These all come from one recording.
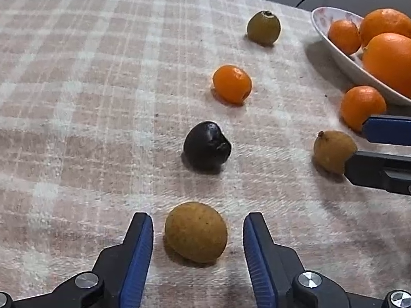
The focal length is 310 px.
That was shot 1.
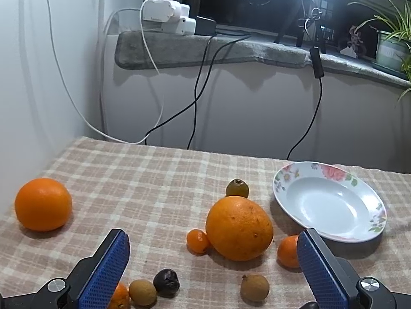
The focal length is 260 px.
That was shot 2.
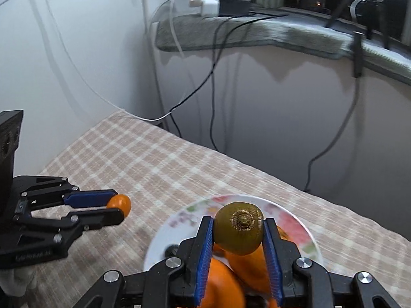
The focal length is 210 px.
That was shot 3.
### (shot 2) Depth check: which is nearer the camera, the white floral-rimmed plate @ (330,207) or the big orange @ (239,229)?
The big orange

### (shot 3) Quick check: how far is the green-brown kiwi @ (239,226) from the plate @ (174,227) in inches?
5.2 in

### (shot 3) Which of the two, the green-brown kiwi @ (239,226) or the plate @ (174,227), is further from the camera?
The plate

